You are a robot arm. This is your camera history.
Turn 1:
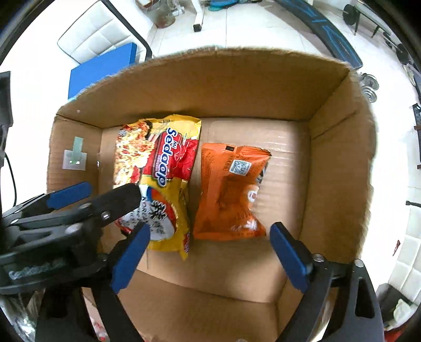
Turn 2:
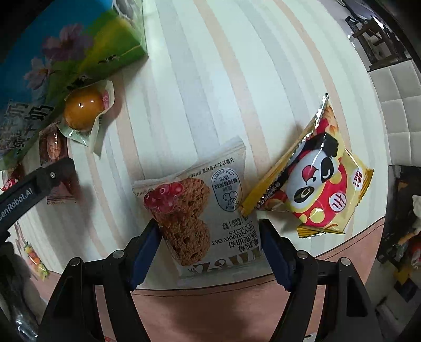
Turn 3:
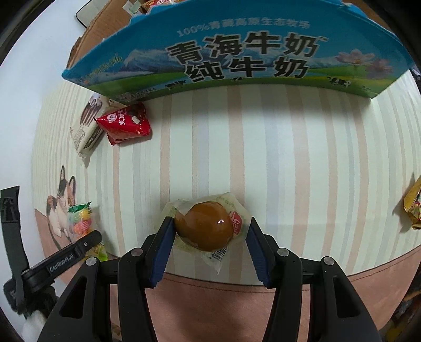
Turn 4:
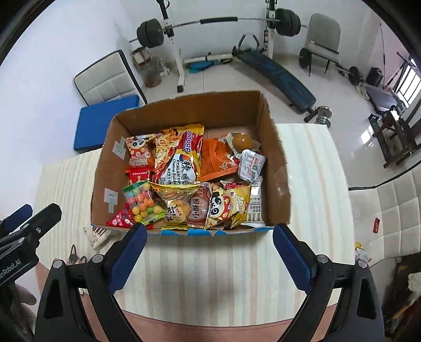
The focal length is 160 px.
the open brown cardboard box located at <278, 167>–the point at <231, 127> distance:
176 mm.
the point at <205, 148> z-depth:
342 mm.
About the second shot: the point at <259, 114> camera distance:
111 mm.
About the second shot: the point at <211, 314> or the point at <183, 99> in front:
The point at <183, 99>.
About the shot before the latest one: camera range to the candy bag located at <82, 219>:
176 mm.
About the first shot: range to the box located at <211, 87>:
117 mm.
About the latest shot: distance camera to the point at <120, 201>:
325 mm.
